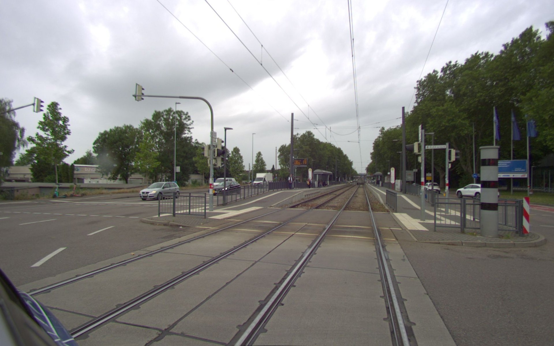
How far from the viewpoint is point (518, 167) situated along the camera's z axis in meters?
35.0

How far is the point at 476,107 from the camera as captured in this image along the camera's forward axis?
40.4 metres

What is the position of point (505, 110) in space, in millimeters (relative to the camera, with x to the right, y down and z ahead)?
(33444, -8647, 41447)

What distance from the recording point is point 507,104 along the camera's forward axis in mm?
39957

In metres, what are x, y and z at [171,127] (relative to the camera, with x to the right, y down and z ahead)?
(-20.79, -8.92, 59.05)

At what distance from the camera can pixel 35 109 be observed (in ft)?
58.1

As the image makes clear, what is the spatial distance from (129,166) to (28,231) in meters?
55.2

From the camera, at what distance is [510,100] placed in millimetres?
40964

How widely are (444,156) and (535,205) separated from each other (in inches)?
2116

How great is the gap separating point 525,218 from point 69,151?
1290 inches

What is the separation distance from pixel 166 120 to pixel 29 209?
4948cm

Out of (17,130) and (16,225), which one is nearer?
(16,225)

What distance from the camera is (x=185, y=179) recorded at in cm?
6149

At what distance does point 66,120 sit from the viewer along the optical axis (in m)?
26.7

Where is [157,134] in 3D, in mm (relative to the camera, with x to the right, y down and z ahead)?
(-23249, -7434, 58130)

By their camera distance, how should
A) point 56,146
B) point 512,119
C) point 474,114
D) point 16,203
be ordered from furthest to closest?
point 474,114 > point 512,119 > point 56,146 > point 16,203

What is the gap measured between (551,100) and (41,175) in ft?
335

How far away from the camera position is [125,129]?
2548 inches

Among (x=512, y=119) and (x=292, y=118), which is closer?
(x=292, y=118)

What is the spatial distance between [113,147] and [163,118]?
37.6 ft

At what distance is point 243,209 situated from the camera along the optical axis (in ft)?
49.3

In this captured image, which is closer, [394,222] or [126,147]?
[394,222]

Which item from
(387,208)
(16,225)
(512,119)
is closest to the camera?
(16,225)
